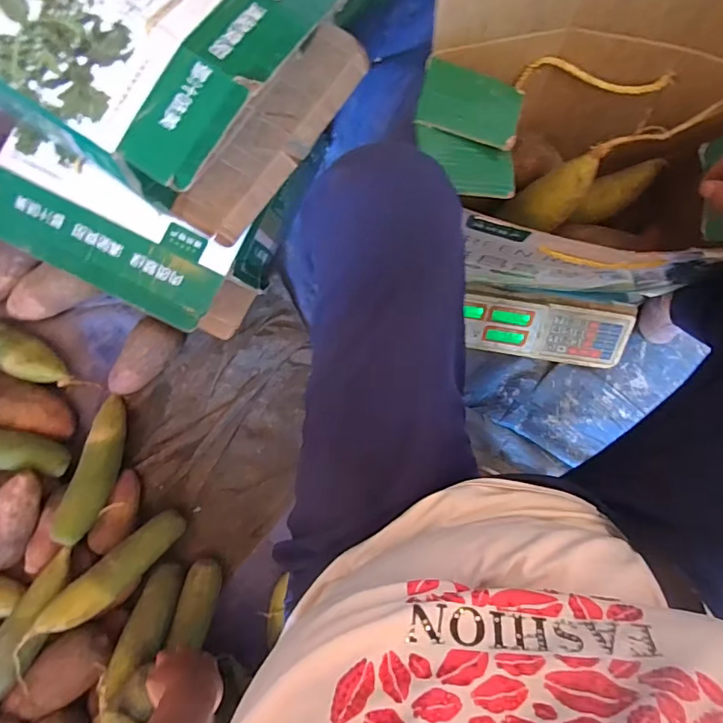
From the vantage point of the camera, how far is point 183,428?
779 millimetres

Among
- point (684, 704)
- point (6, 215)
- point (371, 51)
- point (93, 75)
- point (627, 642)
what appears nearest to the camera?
point (684, 704)

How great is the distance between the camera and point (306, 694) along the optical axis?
0.724ft

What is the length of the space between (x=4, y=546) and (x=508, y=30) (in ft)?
2.81

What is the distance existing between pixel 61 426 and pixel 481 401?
648 millimetres

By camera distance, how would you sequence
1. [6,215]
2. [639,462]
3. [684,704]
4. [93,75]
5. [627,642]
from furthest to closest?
1. [6,215]
2. [93,75]
3. [639,462]
4. [627,642]
5. [684,704]

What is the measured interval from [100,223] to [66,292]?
0.14 metres

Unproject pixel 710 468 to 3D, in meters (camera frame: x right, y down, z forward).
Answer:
(0.285, 0.087, 0.365)

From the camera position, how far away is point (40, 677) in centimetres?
63.8

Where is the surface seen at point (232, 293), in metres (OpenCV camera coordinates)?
(-0.203, -0.109, 0.778)

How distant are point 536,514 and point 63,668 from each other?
2.149 feet

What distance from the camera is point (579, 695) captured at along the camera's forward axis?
20.3 cm

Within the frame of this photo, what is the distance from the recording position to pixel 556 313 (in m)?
0.69

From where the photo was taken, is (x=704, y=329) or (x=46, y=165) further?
(x=46, y=165)

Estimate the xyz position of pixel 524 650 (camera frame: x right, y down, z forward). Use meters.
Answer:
(0.080, 0.140, 0.224)

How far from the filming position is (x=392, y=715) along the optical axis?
20.3 centimetres

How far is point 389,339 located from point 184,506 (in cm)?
59.9

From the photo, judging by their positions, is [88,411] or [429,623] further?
[88,411]

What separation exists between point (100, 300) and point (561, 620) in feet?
2.63

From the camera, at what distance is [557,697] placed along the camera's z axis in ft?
0.67

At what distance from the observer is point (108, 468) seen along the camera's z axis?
2.359 ft

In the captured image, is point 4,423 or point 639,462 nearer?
point 639,462

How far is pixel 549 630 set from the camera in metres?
0.23
